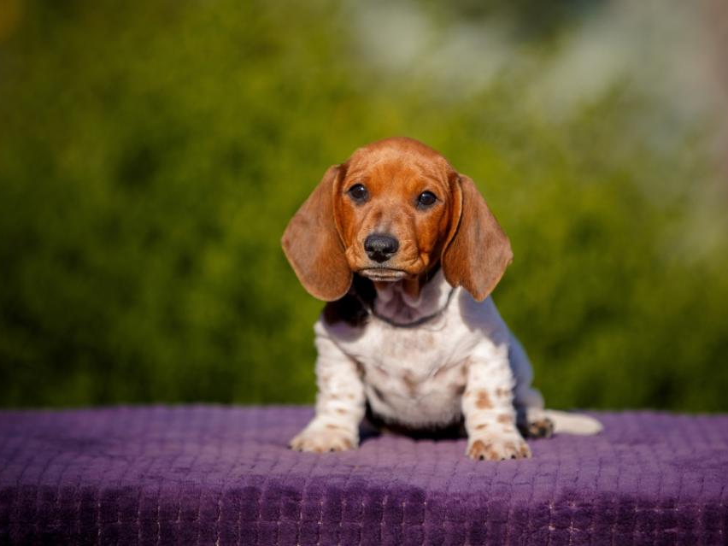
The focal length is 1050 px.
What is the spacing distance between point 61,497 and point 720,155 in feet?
19.0

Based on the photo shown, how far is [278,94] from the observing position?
6847 millimetres

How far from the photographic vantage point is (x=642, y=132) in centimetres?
702

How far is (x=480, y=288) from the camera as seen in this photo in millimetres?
3517

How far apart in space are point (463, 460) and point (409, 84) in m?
4.00

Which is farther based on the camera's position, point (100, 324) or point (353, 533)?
point (100, 324)

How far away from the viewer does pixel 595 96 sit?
22.5 feet

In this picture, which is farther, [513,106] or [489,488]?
[513,106]

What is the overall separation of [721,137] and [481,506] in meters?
6.15

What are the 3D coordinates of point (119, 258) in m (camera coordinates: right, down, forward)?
(-1.51, -0.09, 6.48)

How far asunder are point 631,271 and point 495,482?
3753mm

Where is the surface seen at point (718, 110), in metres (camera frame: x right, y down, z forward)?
(2.49, -1.14, 7.33)

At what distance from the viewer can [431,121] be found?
6.80m

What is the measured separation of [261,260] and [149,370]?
3.21ft

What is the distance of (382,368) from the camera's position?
374 cm

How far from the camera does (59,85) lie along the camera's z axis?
712 cm

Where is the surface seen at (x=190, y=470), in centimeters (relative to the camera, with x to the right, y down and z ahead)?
(-55, 63, 334)

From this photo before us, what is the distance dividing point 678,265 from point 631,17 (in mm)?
3151

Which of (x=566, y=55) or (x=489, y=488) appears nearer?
(x=489, y=488)

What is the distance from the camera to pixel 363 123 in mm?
6794

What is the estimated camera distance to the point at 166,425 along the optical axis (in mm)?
4582
